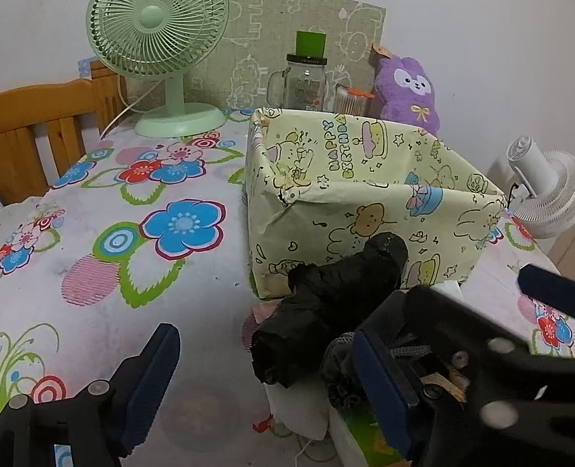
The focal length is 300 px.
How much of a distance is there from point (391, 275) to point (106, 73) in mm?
648

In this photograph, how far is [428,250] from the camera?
0.206m

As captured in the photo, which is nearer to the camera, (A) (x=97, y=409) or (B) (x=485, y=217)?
(A) (x=97, y=409)

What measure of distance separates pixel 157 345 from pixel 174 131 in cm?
45.0

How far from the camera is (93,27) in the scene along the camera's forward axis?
294 millimetres

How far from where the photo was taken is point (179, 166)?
37.5 cm

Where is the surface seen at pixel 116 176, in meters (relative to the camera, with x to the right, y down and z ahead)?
(-0.226, -0.079, 0.347)

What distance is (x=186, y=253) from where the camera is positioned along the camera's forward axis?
0.247m

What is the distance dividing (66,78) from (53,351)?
2.170 ft

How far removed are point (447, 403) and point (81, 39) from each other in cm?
79.1

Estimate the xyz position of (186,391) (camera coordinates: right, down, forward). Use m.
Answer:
(-0.059, 0.094, 0.154)

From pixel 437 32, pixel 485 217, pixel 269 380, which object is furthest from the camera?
pixel 437 32

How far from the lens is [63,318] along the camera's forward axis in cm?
17.5

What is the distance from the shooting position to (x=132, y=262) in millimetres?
231

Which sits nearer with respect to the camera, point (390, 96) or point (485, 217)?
point (485, 217)

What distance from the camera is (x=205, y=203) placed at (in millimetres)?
308

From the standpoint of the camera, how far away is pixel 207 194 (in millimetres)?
324

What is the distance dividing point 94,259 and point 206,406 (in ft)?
0.549

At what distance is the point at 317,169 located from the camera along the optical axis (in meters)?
0.311

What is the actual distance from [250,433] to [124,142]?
47.7 centimetres

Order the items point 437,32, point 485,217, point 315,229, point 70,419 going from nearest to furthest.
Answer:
point 70,419 → point 315,229 → point 485,217 → point 437,32

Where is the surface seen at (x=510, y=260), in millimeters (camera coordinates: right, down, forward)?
(275, 28, 293)

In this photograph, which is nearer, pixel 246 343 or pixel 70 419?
pixel 70 419
